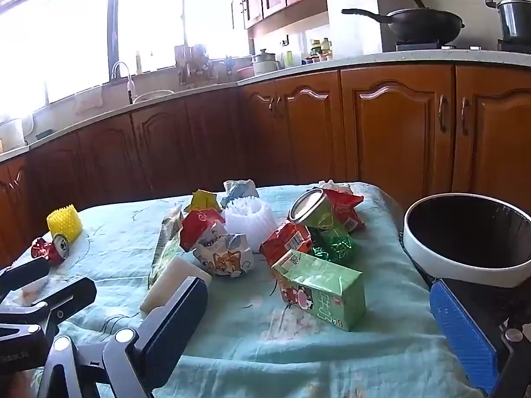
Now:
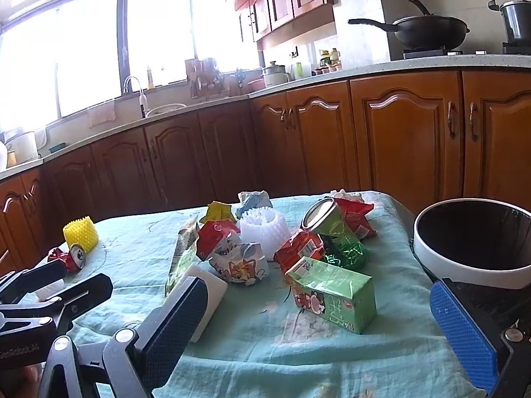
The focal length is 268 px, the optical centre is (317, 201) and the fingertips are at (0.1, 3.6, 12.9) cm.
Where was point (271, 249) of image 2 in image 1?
[257, 241]
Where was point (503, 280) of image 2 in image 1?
[497, 278]
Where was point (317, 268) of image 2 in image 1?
[305, 262]
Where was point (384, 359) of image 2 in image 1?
[374, 358]
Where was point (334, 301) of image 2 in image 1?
[323, 297]
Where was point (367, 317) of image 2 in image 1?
[356, 313]
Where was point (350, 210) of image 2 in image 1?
[339, 201]
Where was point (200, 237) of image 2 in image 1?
[184, 227]
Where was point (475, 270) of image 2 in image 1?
[469, 268]
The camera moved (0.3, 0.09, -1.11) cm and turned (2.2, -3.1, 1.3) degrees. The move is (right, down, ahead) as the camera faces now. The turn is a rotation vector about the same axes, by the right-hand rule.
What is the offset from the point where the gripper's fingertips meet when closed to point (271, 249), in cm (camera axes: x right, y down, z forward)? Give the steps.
In image 1: (257, 241)
Lens distortion: small
With the camera's turn undone = (257, 241) rotated by (-2.2, 3.1, -1.3) degrees = (273, 252)
Shift in y = 252 - 249 = 3 px, too small to triangulate
Depth ≈ 34.1 cm
Right of the camera ≈ -5.9 cm
Down from the camera ≈ 6.3 cm
From the fingertips = (right, down, depth) - fingertips = (-5.9, 6.3, 34.1) - (0.1, 3.6, 12.9) = (-6.0, 2.7, 21.2) cm
Between the fingers? no
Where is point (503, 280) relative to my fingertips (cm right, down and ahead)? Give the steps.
In image 1: (497, 278)
Lens distortion: too large to triangulate
Depth ≈ 21.6 cm
Right of the camera ≈ 19.2 cm
Down from the camera ≈ 8.2 cm
From the fingertips = (right, down, depth) - fingertips = (19.2, 8.2, 21.6) - (0.1, 3.6, 12.9) = (19.1, 4.6, 8.7) cm
Between the fingers? no
